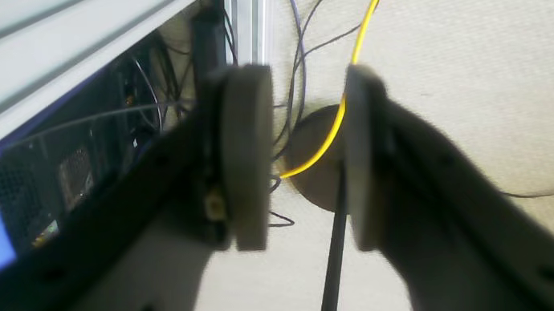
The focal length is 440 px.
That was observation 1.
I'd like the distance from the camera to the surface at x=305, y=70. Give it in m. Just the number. 0.658
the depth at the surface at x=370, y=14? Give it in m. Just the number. 0.578
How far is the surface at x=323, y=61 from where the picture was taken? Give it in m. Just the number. 0.641
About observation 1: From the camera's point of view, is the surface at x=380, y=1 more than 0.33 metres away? Yep.
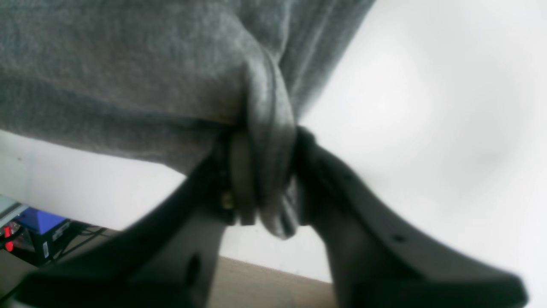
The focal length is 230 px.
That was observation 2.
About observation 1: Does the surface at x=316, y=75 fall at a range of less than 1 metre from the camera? Yep.
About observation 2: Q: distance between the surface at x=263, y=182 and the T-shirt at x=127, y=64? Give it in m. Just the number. 0.071
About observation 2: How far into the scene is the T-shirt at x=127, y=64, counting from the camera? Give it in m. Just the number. 0.092
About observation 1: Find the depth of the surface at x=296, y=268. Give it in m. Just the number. 0.912
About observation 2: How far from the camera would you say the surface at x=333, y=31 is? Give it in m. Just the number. 0.092
